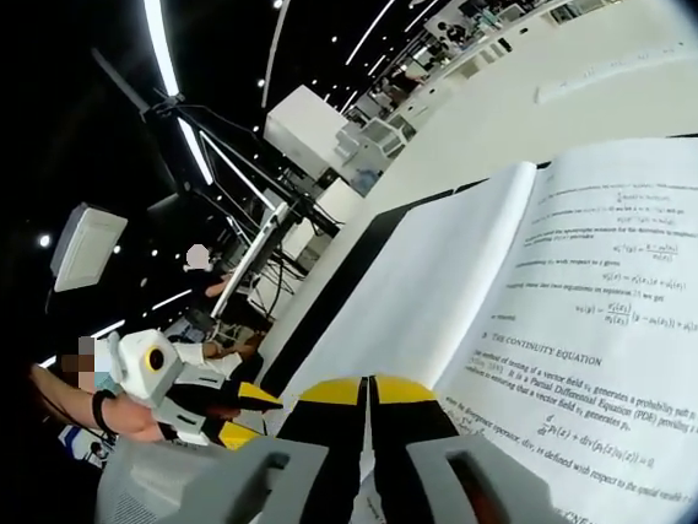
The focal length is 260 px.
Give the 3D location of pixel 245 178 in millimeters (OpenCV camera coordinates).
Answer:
(-200, -161, 455)

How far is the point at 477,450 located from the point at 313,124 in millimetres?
4712

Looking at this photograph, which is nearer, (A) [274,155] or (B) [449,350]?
(B) [449,350]

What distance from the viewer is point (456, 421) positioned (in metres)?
0.080

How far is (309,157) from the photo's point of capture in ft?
13.748

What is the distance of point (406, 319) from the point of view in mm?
161

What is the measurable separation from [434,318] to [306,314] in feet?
0.862

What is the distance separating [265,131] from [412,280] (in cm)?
511.5

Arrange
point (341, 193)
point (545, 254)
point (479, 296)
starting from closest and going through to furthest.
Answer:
point (545, 254)
point (479, 296)
point (341, 193)

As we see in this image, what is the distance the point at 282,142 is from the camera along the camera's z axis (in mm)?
4298

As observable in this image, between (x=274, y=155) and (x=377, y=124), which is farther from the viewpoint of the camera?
(x=274, y=155)

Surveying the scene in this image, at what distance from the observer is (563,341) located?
0.207 ft

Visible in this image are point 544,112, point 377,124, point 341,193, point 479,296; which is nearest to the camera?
point 479,296

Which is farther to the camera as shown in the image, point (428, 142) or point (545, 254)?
point (428, 142)

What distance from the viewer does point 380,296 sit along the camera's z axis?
0.216 metres

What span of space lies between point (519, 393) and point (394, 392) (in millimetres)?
47

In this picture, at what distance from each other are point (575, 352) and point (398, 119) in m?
3.322

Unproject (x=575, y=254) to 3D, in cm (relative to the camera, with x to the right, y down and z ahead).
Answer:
(9.2, -0.3, 7.5)

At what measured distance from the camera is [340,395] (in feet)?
0.287

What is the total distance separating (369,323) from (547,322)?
0.466ft

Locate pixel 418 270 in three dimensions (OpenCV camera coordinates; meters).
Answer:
(0.052, 0.006, 0.190)

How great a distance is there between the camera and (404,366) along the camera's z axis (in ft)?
0.428

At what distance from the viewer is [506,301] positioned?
98 mm
